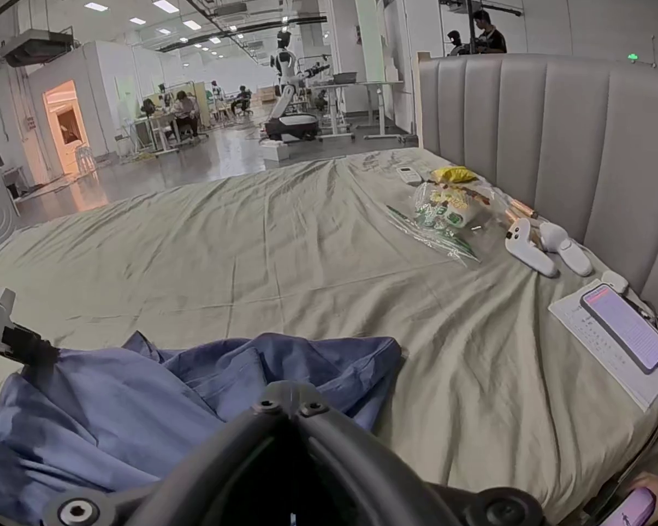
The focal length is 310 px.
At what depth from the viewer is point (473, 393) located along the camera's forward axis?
298mm

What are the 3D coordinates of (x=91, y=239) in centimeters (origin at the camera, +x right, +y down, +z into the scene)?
(-70.7, -6.7, 74.3)

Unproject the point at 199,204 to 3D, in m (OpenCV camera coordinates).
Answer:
(-0.381, -0.172, 0.852)

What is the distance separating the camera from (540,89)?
1.601 feet

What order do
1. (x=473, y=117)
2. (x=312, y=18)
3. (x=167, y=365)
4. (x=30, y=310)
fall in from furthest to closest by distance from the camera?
(x=312, y=18) > (x=473, y=117) > (x=30, y=310) > (x=167, y=365)

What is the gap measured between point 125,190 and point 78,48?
16.925ft

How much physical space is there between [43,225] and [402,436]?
153.7 cm

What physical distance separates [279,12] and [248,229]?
7992 mm

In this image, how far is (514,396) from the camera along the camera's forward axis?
284 millimetres

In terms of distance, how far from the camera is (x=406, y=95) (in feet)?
11.04

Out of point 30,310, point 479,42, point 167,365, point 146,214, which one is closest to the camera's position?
point 167,365

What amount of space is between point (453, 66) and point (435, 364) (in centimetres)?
87.0

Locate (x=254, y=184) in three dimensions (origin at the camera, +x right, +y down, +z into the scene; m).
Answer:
(-0.239, -0.258, 0.968)

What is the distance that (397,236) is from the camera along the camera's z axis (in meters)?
0.59

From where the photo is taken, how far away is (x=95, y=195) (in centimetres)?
336.8

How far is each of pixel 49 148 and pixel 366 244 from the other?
829.0cm

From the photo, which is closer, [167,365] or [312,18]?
[167,365]

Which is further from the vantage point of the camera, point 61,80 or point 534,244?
point 61,80

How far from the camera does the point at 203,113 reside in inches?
223.75

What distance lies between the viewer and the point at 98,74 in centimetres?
470.4

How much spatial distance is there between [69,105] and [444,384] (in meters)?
8.51

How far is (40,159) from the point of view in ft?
15.97

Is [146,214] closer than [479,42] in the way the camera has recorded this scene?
Yes
